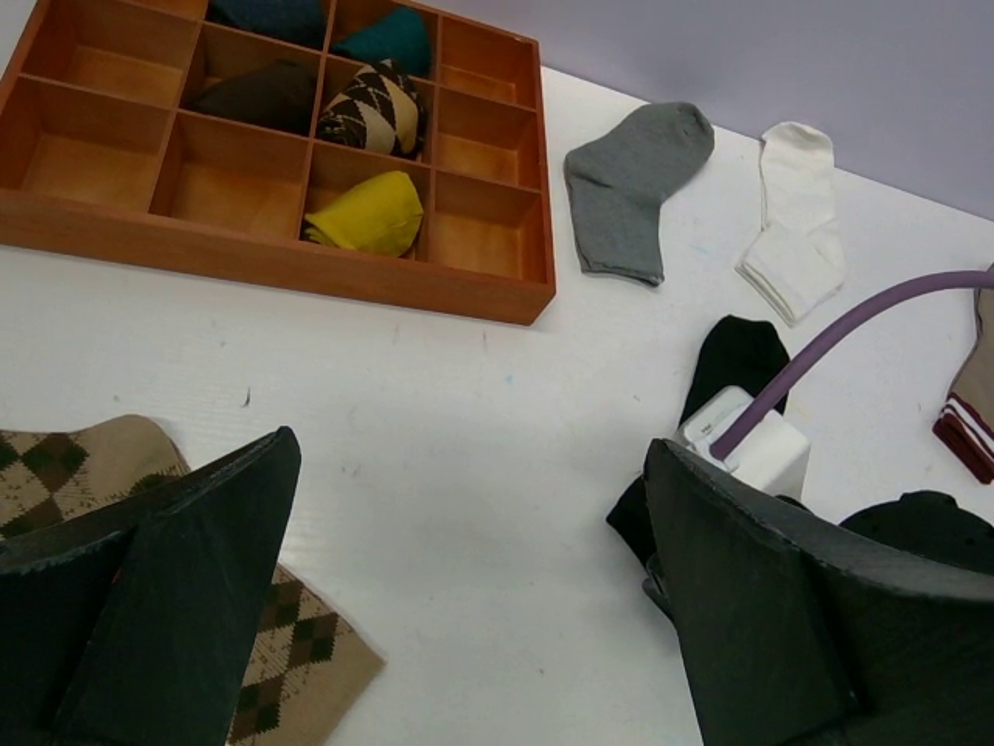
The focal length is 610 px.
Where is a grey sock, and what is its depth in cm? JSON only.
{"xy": [623, 174], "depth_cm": 55.4}
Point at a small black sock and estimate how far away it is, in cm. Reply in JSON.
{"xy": [743, 353], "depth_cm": 50.4}
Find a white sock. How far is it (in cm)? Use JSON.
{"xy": [795, 263], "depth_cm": 58.9}
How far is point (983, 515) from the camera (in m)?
0.55
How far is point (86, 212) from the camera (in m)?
0.33
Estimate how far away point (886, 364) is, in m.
0.58
